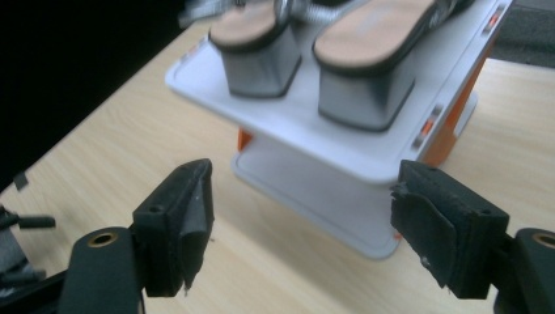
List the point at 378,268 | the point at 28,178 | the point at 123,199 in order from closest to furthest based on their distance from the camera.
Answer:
the point at 378,268, the point at 123,199, the point at 28,178

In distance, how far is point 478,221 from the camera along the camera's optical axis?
6.5 centimetres

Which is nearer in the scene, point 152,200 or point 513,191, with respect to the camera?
point 152,200

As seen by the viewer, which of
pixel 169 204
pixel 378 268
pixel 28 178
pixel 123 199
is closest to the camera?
pixel 169 204

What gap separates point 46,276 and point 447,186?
50.4cm

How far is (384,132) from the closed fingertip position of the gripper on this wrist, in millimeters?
102

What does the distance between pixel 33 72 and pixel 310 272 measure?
2.468ft

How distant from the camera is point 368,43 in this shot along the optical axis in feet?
0.55

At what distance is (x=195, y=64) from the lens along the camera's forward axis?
27.5cm

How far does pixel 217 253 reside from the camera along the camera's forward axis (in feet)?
1.16

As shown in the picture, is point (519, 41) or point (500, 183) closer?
point (500, 183)

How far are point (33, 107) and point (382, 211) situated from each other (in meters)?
0.80

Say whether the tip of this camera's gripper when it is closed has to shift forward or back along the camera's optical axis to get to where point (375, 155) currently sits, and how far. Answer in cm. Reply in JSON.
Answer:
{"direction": "forward", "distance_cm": 6.9}

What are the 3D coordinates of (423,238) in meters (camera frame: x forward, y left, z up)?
(0.082, -0.043, -0.024)

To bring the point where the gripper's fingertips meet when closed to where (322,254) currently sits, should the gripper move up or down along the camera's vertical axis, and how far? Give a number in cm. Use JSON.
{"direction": "down", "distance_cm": 10.3}

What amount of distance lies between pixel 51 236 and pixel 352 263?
459 mm

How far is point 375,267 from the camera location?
29.6cm

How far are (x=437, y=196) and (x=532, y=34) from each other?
1711mm

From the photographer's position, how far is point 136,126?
53.2 cm

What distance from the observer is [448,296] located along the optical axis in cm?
26.5

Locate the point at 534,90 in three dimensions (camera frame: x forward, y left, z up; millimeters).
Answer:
(350, -319, 81)

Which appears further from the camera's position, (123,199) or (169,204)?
(123,199)

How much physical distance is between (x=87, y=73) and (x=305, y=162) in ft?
2.24

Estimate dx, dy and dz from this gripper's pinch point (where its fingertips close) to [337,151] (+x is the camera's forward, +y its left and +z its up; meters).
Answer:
(0.077, -0.031, 0.010)

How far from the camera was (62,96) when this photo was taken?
70.7cm

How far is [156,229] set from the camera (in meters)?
0.07

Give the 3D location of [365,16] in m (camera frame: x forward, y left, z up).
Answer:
(0.180, -0.057, 0.090)
